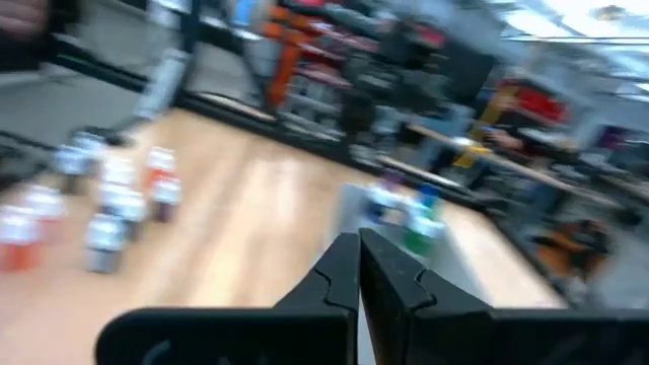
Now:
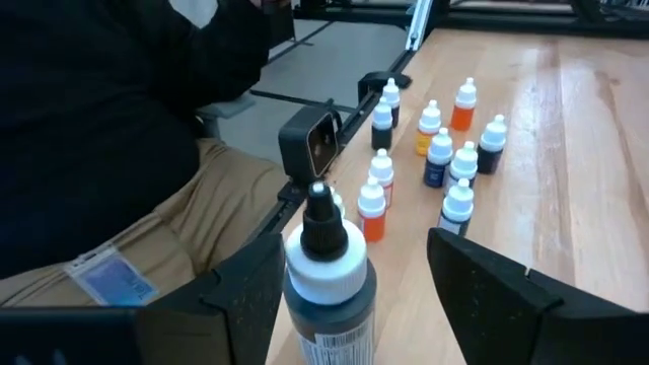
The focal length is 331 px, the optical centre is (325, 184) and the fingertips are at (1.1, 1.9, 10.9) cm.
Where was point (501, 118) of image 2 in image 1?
[179, 180]
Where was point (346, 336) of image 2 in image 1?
out of view
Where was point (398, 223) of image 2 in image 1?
[52, 257]
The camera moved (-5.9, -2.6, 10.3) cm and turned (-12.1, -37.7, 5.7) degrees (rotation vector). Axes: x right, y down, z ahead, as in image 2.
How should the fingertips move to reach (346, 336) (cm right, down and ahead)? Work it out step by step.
In image 1: out of view, so can't triangulate
Depth ~ 11.6 cm
Right of the camera = (x - centre x) * depth / focal length = (346 - 325) * 11.6 / 331 = 0.7 cm
Down from the camera = (y - centre y) * depth / focal length = (336 - 184) * 11.6 / 331 = 5.3 cm
Offset = (right, down, depth) - fingertips = (0.7, 5.3, 11.6) - (1.1, 1.9, 10.9) = (-0.4, 3.4, 0.7) cm
Between the fingers? no
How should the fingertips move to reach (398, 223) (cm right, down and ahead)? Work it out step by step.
In image 1: (52, 257)
Lens distortion: small
Without the rotation = (52, 257) rotated by (12.1, 37.7, -5.7) degrees = (320, 186)
Disparity in x = 320 - 398 = -78 px
Pixels from centre = 320 - 325 = -5 px
Depth = (focal length * move right - pixels from centre * move ahead) / disparity = (331 * (-5.9) - (-5) * 10.3) / (-78) = (-1952.9 - (-51.5)) / (-78) = -1901.4 / (-78) = 24.4 cm
Right of the camera = (x - centre x) * depth / focal length = (398 - 325) * 24.4 / 331 = 5.4 cm
Down from the camera = (y - centre y) * depth / focal length = (223 - 184) * 24.4 / 331 = 2.9 cm
Offset = (right, down, depth) - fingertips = (5.4, 2.9, 24.4) - (1.1, 1.9, 10.9) = (4.3, 1.0, 13.5) cm
Between the fingers? no
